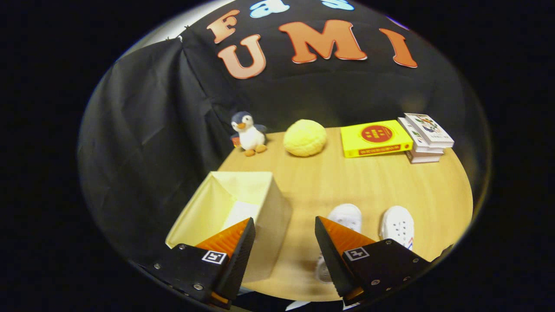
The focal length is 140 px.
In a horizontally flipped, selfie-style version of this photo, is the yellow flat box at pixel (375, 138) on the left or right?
left
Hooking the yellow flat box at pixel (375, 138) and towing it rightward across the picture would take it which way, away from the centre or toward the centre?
away from the centre
